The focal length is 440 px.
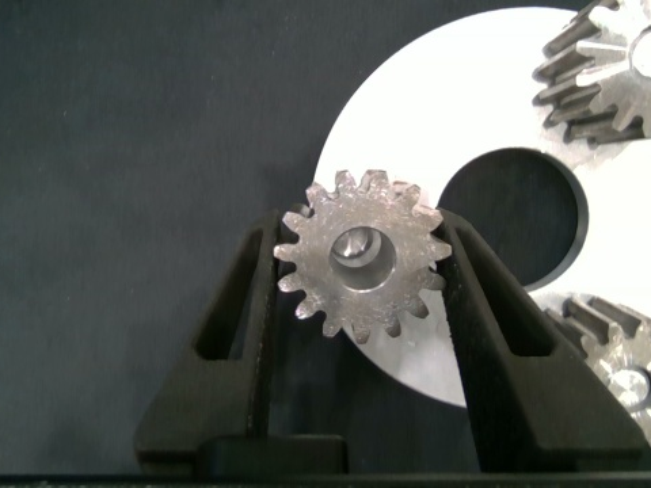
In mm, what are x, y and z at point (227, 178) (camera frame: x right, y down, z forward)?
(-37, -25, 165)

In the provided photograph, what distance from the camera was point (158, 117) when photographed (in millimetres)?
165

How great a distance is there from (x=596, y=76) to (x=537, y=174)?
0.139ft

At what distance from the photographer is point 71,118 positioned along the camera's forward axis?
0.17 m

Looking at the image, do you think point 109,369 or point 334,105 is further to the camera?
point 109,369

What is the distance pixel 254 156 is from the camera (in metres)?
0.16

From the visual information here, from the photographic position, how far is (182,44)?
0.16m

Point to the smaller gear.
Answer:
[358, 260]

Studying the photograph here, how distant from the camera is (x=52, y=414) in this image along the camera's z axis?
18.8 centimetres

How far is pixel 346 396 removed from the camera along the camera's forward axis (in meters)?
0.17

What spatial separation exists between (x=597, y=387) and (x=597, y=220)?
0.10 metres

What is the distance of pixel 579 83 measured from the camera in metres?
0.12

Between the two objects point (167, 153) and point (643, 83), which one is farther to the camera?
point (167, 153)

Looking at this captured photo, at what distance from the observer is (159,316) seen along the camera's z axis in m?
0.18

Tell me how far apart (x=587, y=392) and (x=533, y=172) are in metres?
0.10

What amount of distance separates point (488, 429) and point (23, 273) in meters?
0.19

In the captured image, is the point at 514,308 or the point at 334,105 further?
the point at 334,105

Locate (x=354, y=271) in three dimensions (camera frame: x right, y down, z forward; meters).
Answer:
(0.007, 0.007, 0.112)
